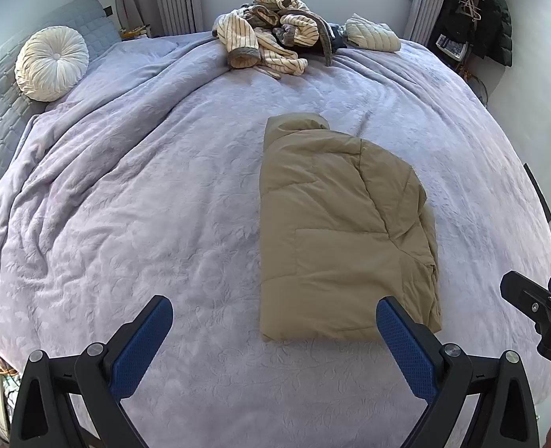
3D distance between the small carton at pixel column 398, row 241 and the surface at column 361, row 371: Not in frame
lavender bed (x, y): column 152, row 194
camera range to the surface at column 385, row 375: 332 mm
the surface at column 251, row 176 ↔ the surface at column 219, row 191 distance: 79 mm
